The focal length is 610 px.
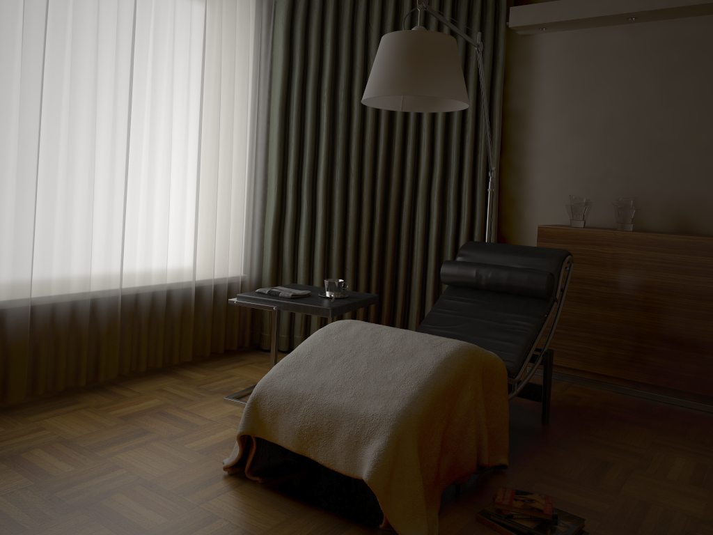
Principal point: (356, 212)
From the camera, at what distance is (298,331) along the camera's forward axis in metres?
3.86

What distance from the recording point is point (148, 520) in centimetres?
187

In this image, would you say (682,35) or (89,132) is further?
(682,35)

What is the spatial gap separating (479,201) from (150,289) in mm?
2114

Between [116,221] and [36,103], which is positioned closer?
[36,103]

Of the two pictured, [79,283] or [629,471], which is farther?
[79,283]

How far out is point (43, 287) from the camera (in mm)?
2781

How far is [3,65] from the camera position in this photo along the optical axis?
8.53ft

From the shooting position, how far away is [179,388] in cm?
310

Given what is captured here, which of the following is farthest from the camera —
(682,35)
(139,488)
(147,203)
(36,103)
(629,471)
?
(682,35)

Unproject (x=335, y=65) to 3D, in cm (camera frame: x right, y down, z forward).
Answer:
(-13, -93, 392)

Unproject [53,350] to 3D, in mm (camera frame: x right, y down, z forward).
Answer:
(-1407, 643, 2854)

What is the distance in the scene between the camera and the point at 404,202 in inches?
159

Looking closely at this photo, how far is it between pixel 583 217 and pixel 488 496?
2.00m

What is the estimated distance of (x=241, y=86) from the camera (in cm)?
371

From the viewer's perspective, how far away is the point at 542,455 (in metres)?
2.51

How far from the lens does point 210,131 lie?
3.54 meters

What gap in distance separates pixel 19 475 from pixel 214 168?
1.87m

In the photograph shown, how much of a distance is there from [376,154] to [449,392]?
7.19 ft

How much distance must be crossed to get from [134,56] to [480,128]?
217 cm

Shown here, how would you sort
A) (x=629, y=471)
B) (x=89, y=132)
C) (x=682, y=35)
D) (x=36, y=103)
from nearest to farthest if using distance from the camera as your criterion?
(x=629, y=471), (x=36, y=103), (x=89, y=132), (x=682, y=35)

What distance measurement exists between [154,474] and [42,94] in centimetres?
171

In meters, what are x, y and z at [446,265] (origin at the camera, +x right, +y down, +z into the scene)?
(0.47, 0.28, 3.20)
